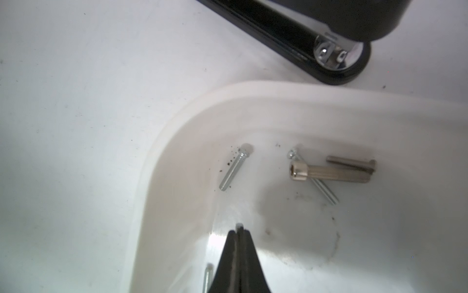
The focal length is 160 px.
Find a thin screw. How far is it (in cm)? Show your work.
Position in the image: (244, 154)
Opposite edges: (223, 190), (245, 149)
Span in pixels = √((245 − 223)² + (190 − 149)²) = 47 px
True span ≈ 3.3 cm
Distance = focal length × true span ÷ span in pixels = 160 × 3.3 ÷ 47 = 11.2 cm
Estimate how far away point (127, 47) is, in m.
0.153
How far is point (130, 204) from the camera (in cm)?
14.7
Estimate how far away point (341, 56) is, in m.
0.104
